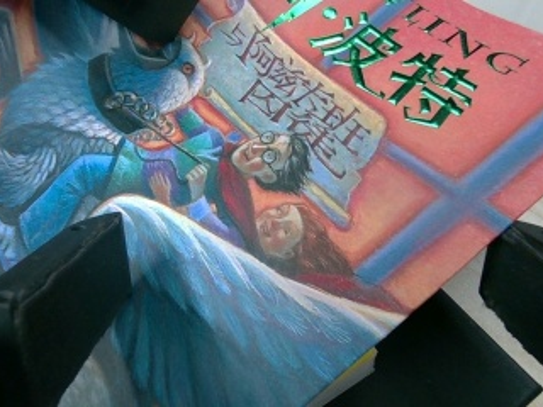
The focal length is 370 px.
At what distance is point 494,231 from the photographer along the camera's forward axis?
7.2cm

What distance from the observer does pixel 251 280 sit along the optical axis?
78 millimetres

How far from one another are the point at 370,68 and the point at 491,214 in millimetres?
48

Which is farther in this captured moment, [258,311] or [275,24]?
[275,24]

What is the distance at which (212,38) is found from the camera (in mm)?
113

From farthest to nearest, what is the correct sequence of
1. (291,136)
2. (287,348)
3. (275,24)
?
(275,24) → (291,136) → (287,348)

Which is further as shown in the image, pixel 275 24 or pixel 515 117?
pixel 275 24

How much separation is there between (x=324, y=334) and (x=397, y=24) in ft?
0.284

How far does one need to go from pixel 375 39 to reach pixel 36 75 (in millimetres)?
104

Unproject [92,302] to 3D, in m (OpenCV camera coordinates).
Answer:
(-0.034, 0.019, 0.070)

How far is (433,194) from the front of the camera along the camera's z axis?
77mm

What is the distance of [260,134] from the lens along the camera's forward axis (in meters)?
0.094

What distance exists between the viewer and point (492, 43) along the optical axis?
3.69 inches

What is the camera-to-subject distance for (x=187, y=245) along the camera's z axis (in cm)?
8.5

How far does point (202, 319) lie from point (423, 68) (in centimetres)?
8.2

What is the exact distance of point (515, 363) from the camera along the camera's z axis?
0.099m

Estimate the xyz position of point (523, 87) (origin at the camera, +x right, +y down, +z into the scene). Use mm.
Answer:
(59, -27, 85)
